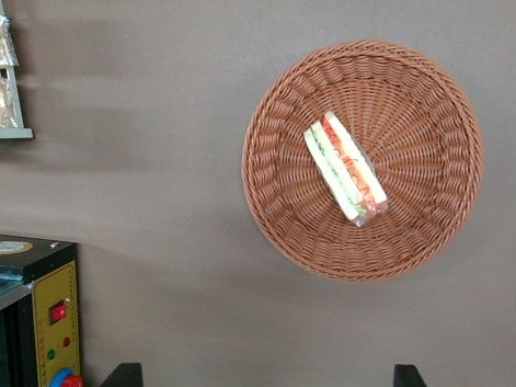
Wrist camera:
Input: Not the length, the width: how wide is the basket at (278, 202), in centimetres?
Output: Roughly 28.8 centimetres.
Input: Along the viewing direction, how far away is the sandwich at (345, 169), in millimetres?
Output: Roughly 486 millimetres.
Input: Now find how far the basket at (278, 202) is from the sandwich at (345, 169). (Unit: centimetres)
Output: Roughly 12.3 centimetres.
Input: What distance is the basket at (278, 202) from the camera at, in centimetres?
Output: Roughly 57.2 centimetres.
